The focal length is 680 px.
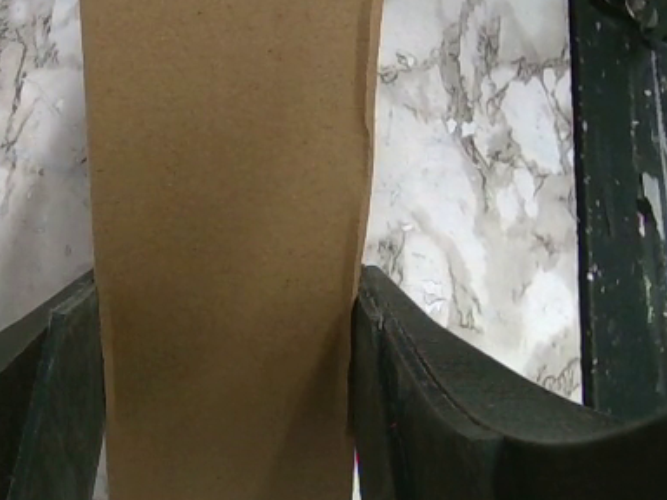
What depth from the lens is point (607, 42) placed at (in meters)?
0.440

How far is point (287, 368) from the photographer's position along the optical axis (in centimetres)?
13.3

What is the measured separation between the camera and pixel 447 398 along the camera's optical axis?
0.271ft

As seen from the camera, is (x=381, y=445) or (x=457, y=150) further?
(x=457, y=150)

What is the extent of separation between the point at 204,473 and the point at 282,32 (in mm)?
89

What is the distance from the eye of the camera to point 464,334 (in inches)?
12.11

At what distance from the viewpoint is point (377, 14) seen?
0.359 ft

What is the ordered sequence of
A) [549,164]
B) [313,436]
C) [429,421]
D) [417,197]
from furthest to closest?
[549,164], [417,197], [313,436], [429,421]

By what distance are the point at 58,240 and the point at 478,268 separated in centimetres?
18.8

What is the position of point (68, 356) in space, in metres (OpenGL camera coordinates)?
(-0.042, -0.017, -0.106)

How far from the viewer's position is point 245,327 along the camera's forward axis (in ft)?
0.422

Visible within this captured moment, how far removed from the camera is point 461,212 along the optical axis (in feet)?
1.076

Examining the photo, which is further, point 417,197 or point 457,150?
point 457,150

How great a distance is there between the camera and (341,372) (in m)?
0.134

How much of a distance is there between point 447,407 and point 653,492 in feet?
0.117

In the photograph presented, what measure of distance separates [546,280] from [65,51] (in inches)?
9.61

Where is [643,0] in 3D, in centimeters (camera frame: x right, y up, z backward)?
(20.4, 16.5, -45.7)

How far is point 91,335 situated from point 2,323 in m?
0.108

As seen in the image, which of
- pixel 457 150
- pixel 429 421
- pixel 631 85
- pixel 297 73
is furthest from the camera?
pixel 631 85

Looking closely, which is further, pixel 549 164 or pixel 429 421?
pixel 549 164

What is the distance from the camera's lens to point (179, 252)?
12.2 centimetres

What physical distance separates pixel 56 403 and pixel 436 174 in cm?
25.1

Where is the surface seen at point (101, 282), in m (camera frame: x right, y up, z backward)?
(-0.043, -0.006, -0.124)
